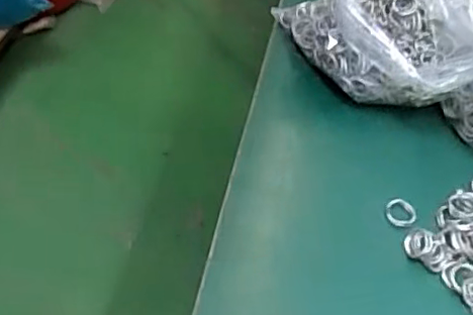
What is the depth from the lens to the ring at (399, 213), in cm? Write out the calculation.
Edge pixels: (384, 213), (416, 213)
True size across the view: about 2.4 cm
Size in the image = 416 - 384 = 32 px
Focal length: about 600 px
Distance = focal length * true size / size in the image = 600 * 2.4 / 32 = 45.0 cm
